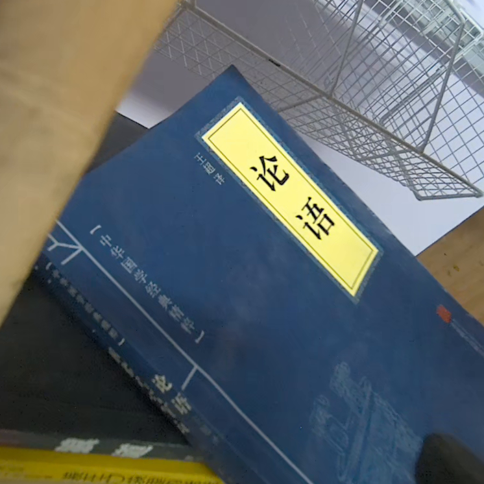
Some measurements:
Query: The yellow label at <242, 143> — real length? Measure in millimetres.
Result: 92
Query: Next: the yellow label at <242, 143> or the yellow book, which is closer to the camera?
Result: yellow book
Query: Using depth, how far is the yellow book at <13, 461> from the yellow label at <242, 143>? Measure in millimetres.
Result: 140
